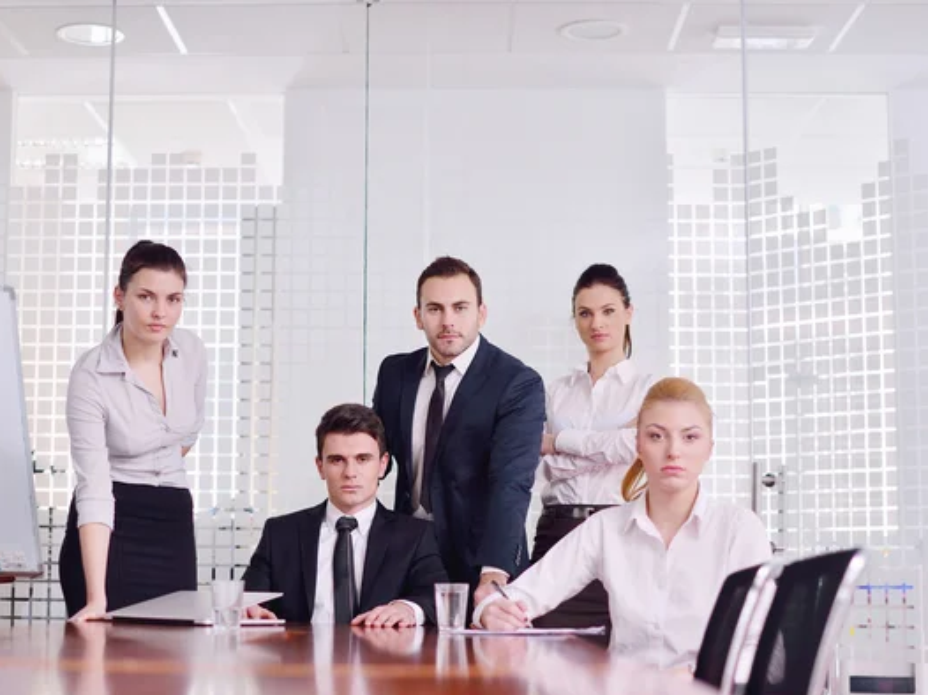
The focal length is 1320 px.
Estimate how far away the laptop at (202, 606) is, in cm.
255.3
